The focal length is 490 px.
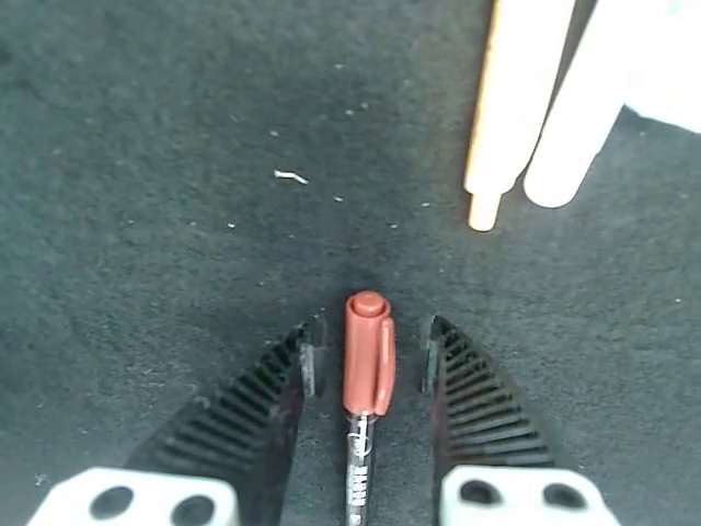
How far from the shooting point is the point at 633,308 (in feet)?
0.474

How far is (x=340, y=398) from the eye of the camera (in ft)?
0.554

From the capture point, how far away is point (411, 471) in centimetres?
18.7

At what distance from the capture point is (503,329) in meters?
0.151

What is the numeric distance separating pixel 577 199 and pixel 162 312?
0.126 metres

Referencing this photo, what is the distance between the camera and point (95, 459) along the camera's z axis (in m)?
0.193

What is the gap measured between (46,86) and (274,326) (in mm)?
87

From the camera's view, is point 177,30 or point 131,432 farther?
point 131,432

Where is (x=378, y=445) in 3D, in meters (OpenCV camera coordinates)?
(0.004, 0.066, 0.180)

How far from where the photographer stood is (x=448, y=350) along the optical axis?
11.7 centimetres

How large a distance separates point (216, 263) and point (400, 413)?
0.266 ft

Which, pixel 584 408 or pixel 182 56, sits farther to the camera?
pixel 584 408

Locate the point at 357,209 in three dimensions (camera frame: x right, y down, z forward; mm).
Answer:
(-2, -15, 134)

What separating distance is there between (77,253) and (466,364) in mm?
116

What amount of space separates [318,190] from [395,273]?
3.3 centimetres

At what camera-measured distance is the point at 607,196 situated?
128 millimetres

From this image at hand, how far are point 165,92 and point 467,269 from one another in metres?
0.091

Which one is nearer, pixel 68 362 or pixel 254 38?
pixel 254 38

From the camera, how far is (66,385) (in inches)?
6.81

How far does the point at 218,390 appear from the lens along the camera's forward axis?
0.102m

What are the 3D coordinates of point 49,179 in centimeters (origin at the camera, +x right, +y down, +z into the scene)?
(-8.5, -2.3, 13.4)
